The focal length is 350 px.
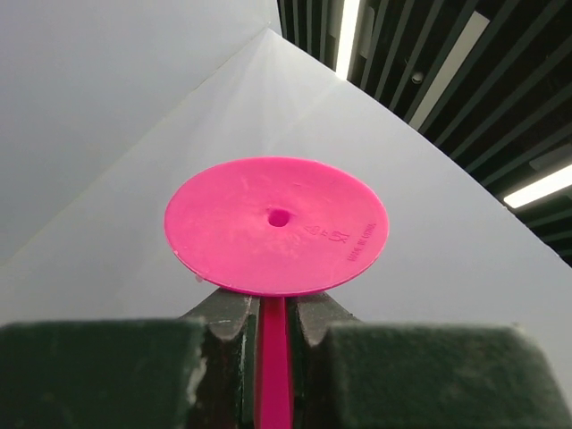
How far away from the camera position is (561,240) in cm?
289.8

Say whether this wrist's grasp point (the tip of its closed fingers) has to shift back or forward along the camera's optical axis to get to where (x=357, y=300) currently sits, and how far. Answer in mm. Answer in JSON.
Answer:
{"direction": "forward", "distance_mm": 490}

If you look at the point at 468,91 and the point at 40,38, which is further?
the point at 468,91

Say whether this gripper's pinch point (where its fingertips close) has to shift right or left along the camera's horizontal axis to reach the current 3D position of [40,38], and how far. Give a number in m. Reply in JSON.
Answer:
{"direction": "left", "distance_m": 0.346}

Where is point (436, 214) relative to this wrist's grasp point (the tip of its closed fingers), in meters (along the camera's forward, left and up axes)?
(0.506, -0.297, 0.023)

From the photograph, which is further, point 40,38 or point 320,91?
point 320,91

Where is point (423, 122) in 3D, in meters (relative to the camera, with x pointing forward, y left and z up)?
(3.019, -1.245, 0.815)

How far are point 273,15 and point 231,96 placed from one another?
22.4cm

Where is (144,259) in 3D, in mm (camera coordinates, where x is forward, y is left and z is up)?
(713, 276, -87)

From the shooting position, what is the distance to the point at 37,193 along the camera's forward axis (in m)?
0.687

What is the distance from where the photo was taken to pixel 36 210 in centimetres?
71.2

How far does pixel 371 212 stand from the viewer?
0.117m

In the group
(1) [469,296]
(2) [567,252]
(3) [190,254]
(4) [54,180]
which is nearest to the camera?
(3) [190,254]

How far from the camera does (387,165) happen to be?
684 millimetres

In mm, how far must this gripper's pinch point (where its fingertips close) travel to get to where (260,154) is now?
598

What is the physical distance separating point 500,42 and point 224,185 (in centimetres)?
243.2

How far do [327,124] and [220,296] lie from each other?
0.669 metres

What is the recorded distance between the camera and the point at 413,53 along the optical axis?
2404 millimetres

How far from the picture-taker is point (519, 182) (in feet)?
9.539

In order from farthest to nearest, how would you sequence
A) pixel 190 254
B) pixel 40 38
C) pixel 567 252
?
pixel 567 252 → pixel 40 38 → pixel 190 254

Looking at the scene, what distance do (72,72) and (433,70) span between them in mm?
2467

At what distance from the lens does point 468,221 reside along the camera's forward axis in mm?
649

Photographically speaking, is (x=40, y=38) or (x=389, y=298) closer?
(x=40, y=38)

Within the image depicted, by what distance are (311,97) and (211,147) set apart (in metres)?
0.238

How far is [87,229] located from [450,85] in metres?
2.520

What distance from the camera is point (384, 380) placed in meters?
0.030

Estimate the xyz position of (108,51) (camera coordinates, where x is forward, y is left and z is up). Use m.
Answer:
(0.590, 0.292, 0.282)
